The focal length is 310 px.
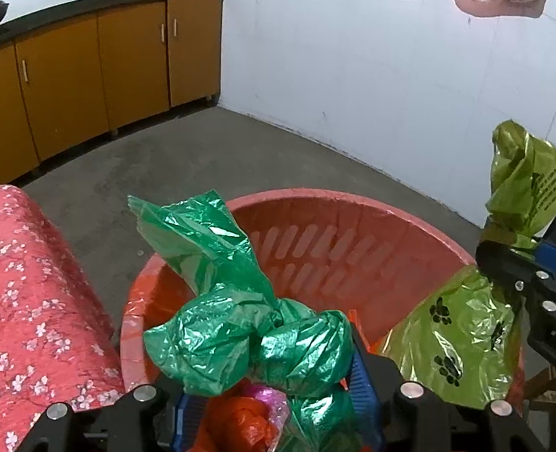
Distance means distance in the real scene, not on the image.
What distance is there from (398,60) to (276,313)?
1.281m

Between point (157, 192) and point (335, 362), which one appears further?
point (157, 192)

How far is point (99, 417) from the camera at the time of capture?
2.42 inches

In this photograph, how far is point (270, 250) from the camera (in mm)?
302

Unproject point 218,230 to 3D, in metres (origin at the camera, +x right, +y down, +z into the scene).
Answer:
(-0.022, 0.001, 0.111)

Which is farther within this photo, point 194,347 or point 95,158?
point 95,158

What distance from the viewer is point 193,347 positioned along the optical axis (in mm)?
74

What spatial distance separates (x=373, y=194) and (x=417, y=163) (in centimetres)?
24.9

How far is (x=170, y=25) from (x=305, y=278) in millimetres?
1648

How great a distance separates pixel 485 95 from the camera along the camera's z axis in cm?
88.0

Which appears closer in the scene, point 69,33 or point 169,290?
point 169,290

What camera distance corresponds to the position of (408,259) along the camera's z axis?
0.924 ft

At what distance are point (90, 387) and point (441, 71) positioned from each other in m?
1.294

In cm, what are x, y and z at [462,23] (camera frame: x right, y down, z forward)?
(65.6, -75.5, 80.2)

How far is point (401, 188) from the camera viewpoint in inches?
50.84

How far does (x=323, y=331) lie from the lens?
0.091m

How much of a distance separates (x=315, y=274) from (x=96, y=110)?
1531 mm

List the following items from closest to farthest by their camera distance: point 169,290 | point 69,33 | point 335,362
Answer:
point 335,362 → point 169,290 → point 69,33

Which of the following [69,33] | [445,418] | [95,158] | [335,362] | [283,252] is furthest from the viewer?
[95,158]

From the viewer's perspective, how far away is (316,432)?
8.4cm

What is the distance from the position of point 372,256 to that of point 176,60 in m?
1.683

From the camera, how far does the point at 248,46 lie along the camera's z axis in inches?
60.46

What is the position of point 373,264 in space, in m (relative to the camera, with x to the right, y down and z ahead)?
(0.098, 0.038, 0.306)
